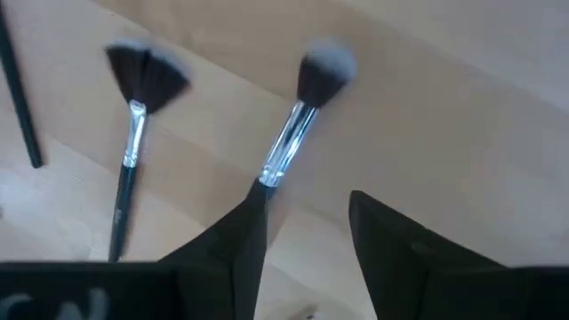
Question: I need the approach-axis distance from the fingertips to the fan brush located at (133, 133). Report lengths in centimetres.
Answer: 7.6 centimetres

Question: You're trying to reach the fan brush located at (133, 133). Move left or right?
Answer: Left

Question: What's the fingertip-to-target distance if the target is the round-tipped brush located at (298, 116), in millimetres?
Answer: 55 millimetres

